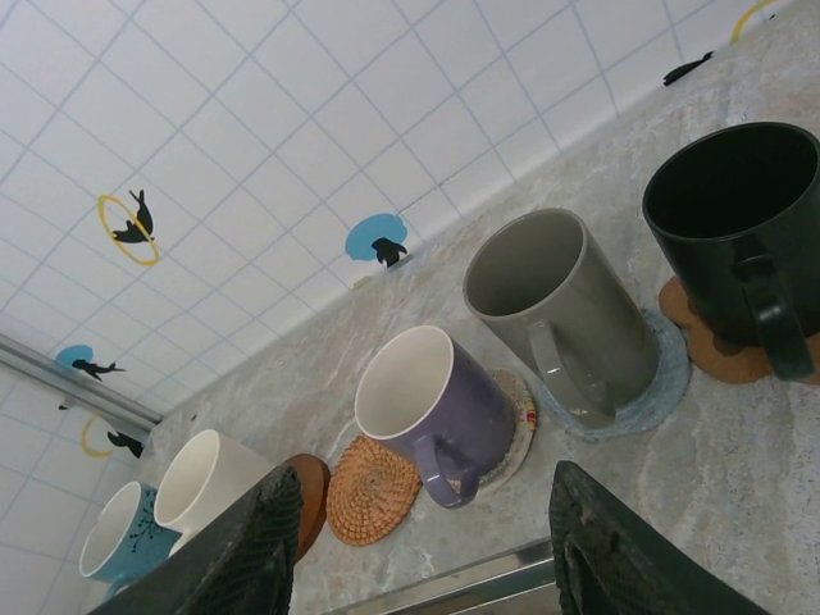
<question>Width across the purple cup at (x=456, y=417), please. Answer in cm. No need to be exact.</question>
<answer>8 cm</answer>
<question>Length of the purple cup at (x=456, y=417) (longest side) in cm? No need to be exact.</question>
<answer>12 cm</answer>
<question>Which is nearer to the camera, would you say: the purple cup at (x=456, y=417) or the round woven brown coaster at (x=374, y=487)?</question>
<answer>the purple cup</answer>
